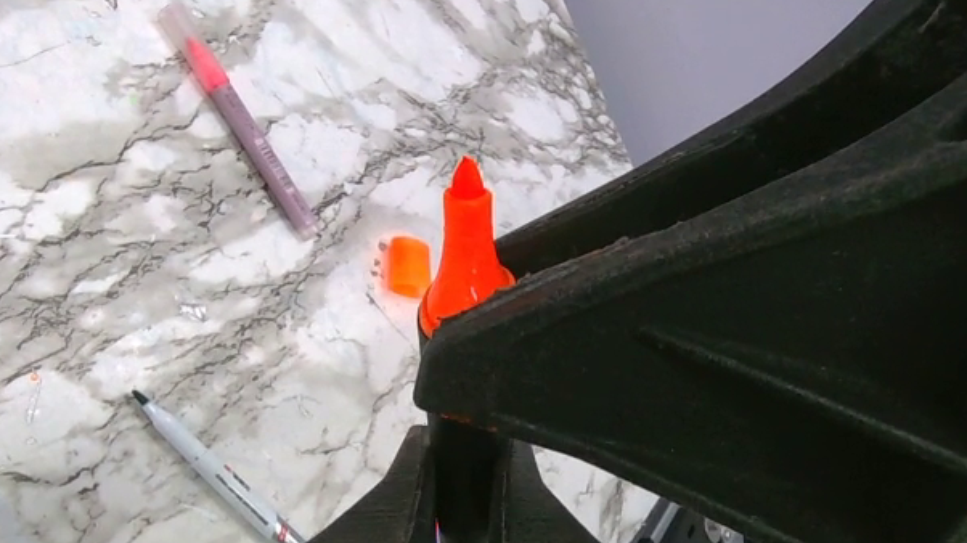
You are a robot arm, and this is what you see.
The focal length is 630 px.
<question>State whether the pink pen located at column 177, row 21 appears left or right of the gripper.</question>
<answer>left</answer>
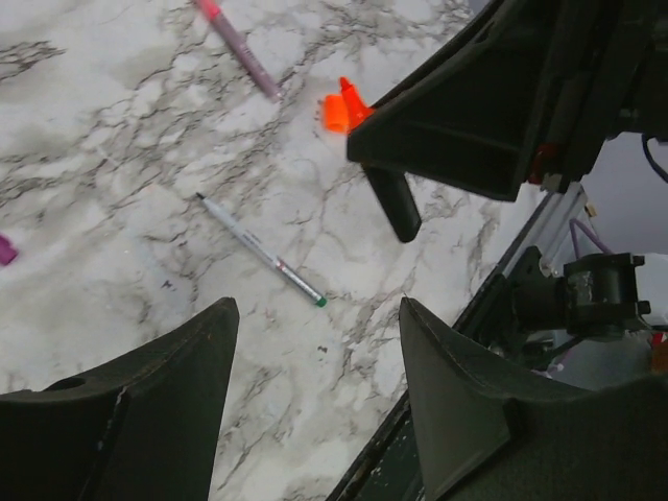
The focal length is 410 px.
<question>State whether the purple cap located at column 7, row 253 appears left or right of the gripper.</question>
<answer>left</answer>
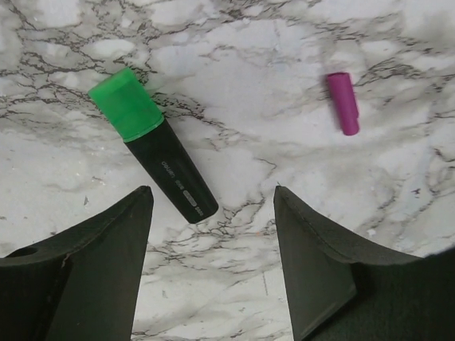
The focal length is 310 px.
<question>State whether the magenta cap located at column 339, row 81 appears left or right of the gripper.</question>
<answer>right</answer>
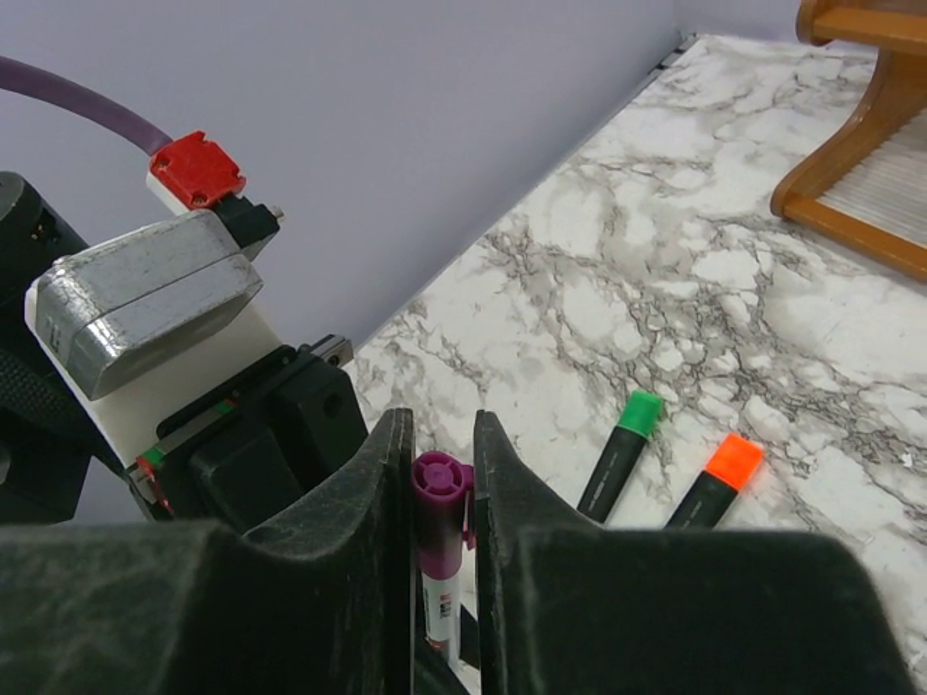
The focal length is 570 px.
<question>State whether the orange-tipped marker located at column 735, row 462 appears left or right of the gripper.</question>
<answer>right</answer>
